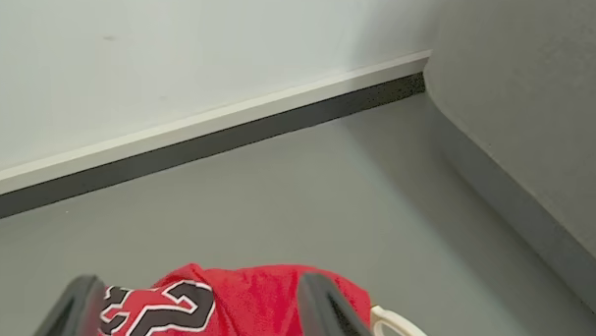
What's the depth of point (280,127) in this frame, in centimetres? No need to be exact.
70 centimetres.
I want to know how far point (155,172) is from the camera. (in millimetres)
637 millimetres.
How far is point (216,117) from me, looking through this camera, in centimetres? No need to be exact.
63 centimetres.
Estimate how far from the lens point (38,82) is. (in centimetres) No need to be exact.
48 centimetres.
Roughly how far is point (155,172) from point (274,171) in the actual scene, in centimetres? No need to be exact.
16 centimetres.
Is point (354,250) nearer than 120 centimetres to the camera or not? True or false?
True.
